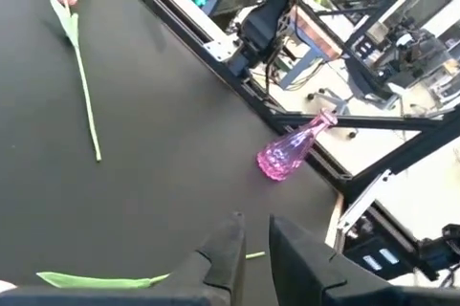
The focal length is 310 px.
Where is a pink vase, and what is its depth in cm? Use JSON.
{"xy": [285, 156], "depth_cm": 52.7}
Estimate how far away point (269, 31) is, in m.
0.56
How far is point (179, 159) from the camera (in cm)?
44.8
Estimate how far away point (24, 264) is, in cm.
26.8
